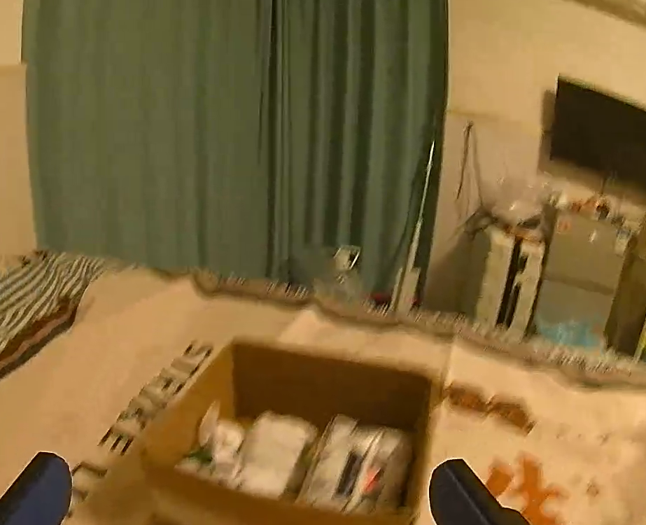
Input: 4 m: is the spot at (378,232) farther than that from the camera?
Output: no
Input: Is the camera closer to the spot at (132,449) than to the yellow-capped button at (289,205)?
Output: I can't answer that: there isn't a yellow-capped button in the photo.
Input: Give a pixel on any blanket, and its distance along the optical axis in meters.
Output: (603,493), 0.37 m
Input: Checking: how far is the cardboard box at (288,511) from the spot at (202,76)?
Output: Roughly 1.70 m in a straight line.
Input: How far away does the spot at (318,340) sit from the point where this was shot?
Output: The camera is 0.64 m from the spot at (318,340).
